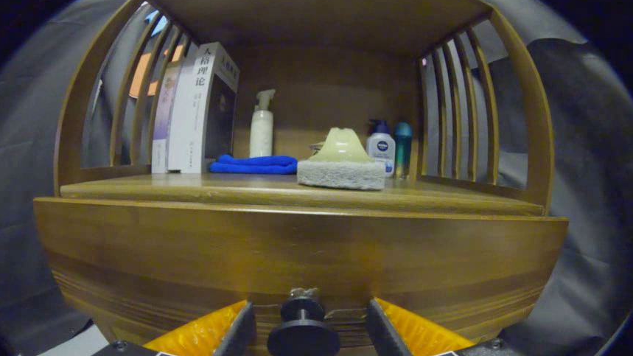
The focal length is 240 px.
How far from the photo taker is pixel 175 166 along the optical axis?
32.4cm

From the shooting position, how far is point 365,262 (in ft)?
0.43

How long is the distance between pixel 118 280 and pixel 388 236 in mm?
212

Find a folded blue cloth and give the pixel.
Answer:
(254, 164)

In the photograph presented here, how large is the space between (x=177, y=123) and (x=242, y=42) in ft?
1.01

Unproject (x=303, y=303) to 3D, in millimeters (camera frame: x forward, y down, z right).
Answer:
(120, 83, -7)

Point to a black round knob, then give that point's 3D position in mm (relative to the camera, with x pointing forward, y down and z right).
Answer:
(303,334), at (95, 90, -6)

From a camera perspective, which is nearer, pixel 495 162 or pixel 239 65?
pixel 495 162

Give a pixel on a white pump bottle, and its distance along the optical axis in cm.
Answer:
(261, 127), 44.0 cm

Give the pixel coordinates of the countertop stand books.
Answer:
(197,109)

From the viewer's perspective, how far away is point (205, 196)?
0.13 meters

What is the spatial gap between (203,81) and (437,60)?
45.5cm

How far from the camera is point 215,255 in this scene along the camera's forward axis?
0.416 feet

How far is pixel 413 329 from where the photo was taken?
89mm

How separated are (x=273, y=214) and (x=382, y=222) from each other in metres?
0.06

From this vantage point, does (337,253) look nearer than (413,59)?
Yes

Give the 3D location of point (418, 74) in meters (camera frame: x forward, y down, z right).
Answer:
(0.481, -0.295, 0.242)

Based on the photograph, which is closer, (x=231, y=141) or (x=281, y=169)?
(x=281, y=169)

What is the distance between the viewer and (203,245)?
0.413ft

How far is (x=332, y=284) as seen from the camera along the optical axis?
0.13 m

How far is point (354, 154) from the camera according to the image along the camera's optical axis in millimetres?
184
